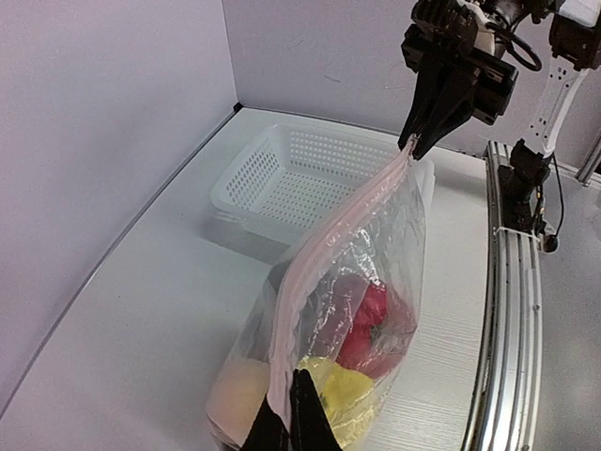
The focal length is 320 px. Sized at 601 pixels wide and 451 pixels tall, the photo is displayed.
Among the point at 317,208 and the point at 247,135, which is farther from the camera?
the point at 247,135

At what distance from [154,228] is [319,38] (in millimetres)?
597

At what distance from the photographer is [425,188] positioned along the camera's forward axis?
0.518m

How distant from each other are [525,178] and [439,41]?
0.475 m

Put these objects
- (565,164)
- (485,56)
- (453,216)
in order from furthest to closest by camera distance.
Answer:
(565,164) → (453,216) → (485,56)

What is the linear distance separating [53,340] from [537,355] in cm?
85.3

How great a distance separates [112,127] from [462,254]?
720mm

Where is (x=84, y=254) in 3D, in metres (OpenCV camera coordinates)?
(-0.423, 0.070, 0.555)

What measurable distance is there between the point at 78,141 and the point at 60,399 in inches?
18.11

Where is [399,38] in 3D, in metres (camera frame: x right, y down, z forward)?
(0.251, -0.420, 0.631)

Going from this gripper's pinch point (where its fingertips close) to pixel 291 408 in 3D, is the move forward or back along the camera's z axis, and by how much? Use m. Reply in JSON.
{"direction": "back", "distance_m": 0.021}

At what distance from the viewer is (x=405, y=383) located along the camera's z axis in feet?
1.316

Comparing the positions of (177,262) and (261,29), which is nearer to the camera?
(177,262)

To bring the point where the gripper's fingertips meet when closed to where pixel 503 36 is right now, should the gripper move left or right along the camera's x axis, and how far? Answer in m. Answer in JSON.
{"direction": "right", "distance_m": 0.191}

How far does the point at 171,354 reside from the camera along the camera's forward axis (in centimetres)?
44.8

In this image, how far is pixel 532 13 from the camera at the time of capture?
0.679ft

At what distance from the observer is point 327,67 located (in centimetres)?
75.9

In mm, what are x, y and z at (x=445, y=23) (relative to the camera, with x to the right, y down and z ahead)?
(90, -114, 147)

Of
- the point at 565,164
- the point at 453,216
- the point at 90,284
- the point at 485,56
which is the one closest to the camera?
the point at 485,56

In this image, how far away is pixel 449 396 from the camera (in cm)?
37.8

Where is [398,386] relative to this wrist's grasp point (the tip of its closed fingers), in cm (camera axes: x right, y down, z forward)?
(15.5, 18.7, 30.7)

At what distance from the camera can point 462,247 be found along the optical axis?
547mm

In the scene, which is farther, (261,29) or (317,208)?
(261,29)

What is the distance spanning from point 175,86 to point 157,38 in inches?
5.22

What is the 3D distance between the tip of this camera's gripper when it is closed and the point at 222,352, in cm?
40.1

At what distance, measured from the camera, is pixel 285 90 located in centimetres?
85.9

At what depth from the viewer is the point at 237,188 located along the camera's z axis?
0.578 m
